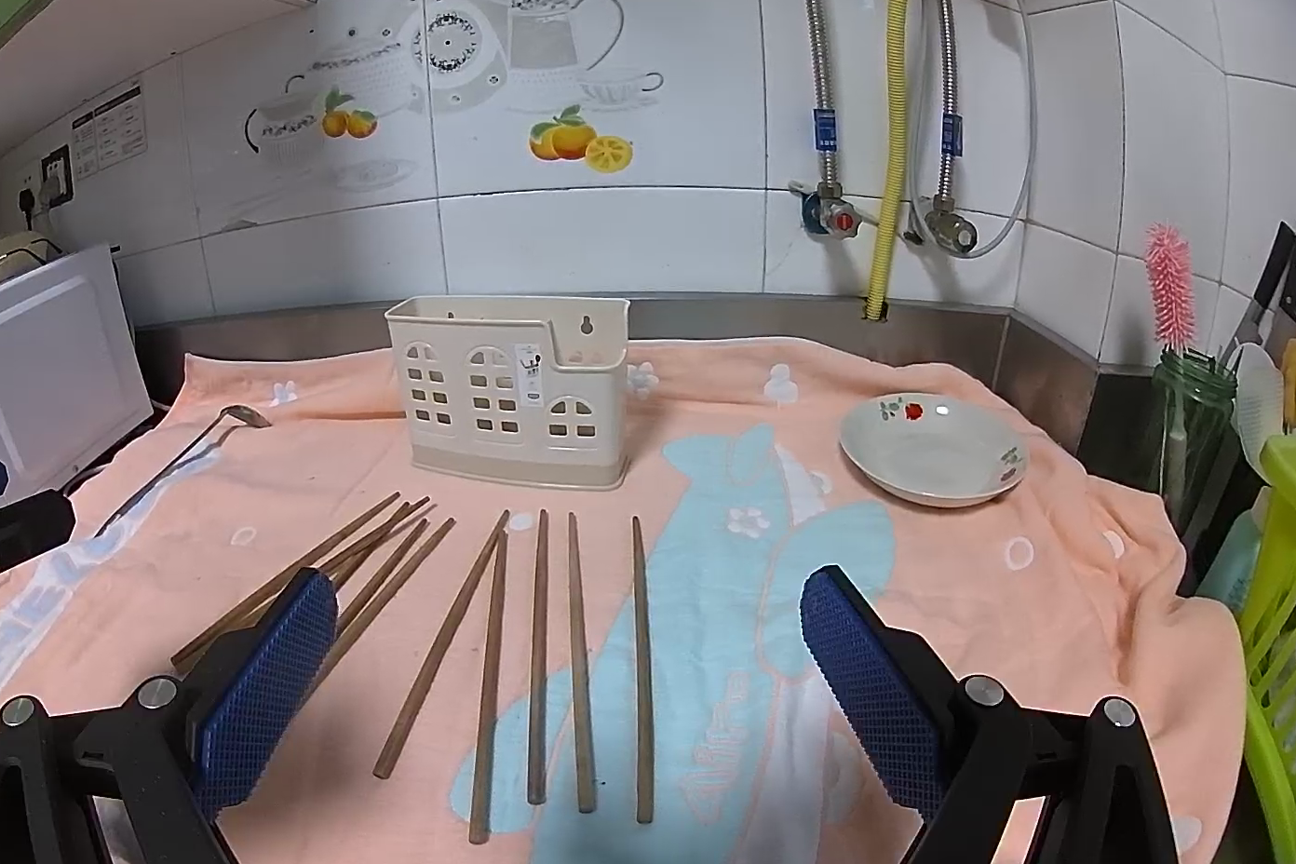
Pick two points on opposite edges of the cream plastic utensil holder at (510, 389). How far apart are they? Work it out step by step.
True size ≈ 15.5 cm
Edge pixels: (504, 482), (507, 298)
Size in the image = sqrt((507 - 504)^2 + (482 - 298)^2) = 184 px
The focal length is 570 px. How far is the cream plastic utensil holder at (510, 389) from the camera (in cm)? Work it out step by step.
Distance from the camera = focal length * true size / size in the image = 570 * 15.5 / 184 = 48.0 cm
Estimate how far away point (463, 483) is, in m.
0.48
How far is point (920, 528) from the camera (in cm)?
37.4
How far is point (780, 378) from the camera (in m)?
0.56
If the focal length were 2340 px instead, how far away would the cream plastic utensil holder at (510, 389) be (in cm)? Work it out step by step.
Distance from the camera = focal length * true size / size in the image = 2340 * 15.5 / 184 = 197.1 cm
